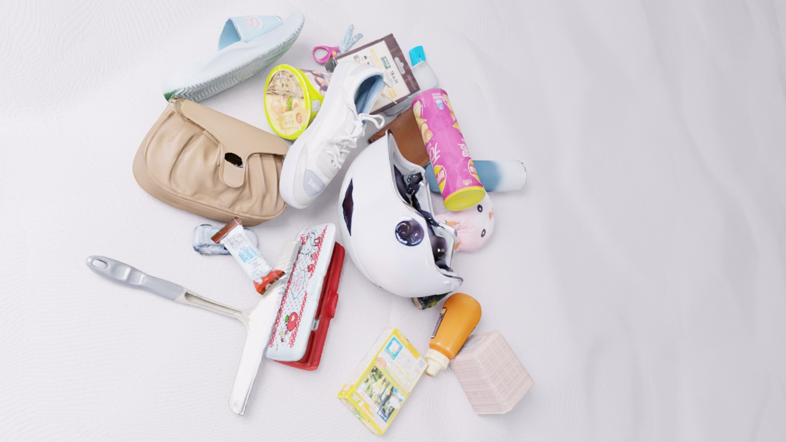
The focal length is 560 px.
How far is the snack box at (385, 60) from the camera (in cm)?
96.8
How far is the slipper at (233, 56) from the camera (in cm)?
82.4
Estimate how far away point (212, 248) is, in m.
0.767
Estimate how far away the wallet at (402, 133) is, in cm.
101.7
